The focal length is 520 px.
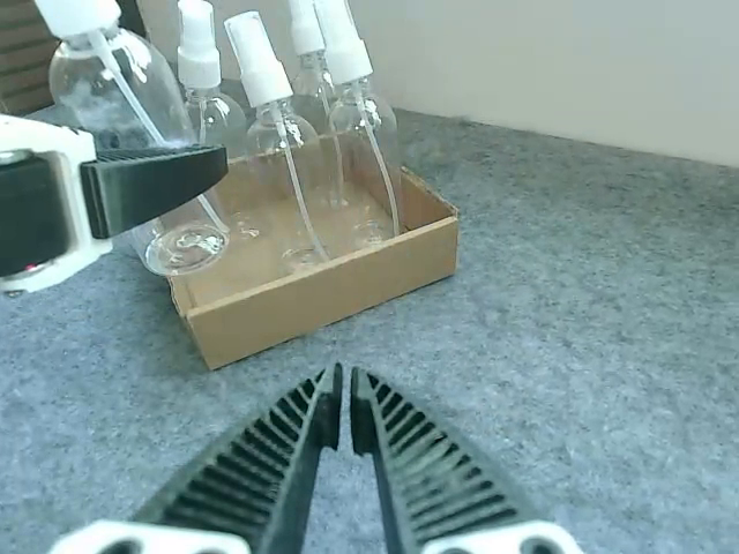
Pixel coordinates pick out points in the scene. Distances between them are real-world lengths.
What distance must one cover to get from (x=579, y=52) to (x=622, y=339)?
245 millimetres

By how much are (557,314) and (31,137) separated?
243 millimetres

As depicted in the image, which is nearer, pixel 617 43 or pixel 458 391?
pixel 458 391

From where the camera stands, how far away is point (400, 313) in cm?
29.2

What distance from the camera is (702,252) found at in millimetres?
312

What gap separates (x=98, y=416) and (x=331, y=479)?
12.2 centimetres

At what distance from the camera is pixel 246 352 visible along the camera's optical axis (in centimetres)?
27.1

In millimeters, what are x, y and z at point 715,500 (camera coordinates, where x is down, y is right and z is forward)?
(86, 128, 200)

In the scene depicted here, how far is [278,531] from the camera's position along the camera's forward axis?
8.0 cm

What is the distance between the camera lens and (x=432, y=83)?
1.583 ft

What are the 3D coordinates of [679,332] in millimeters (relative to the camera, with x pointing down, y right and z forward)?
(28, 151, 266)

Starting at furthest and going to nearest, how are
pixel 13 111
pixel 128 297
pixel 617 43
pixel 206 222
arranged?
pixel 13 111 > pixel 617 43 > pixel 128 297 > pixel 206 222

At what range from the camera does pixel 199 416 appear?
0.25 m

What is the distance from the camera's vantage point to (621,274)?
0.30 m

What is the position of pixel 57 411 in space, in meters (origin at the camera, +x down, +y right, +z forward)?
(0.066, -0.159, 0.256)

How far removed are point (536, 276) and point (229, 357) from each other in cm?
17.9

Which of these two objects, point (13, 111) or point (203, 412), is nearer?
point (203, 412)

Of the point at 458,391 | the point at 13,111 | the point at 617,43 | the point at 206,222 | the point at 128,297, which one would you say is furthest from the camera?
the point at 13,111

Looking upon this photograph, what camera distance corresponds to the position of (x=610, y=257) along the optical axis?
316mm

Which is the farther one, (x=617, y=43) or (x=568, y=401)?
(x=617, y=43)

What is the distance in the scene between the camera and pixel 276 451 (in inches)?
3.79

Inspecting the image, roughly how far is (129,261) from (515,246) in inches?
9.99

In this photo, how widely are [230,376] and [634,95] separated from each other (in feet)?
1.15
